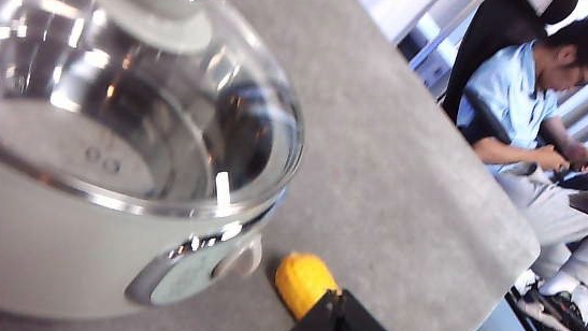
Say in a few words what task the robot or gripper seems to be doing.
Handling a yellow object beside a pot
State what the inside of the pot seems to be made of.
The inside of the pot seems to be made of shiny metal.
Robot, is the spot at x=147, y=111 under 71 cm from your finger tips? Answer yes or no.
yes
Am I, at my fingertips, closer than 40 cm to the pot at x=60, y=261? Answer yes or no.
yes
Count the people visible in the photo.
There is one person visible.
